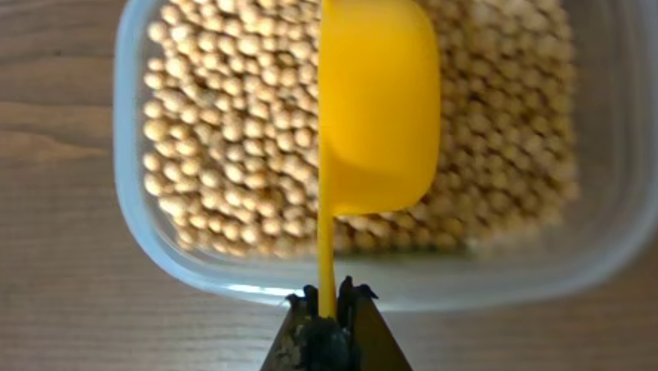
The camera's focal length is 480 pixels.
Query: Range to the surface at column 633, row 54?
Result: The depth is 129 mm.
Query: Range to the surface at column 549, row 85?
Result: The depth is 159 mm.
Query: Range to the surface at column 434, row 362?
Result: The depth is 204 mm.
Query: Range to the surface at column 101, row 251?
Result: The depth is 230 mm.
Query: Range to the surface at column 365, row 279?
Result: The depth is 143 mm.
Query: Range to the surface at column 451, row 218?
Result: The depth is 158 mm.
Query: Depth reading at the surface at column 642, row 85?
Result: Roughly 129 mm.
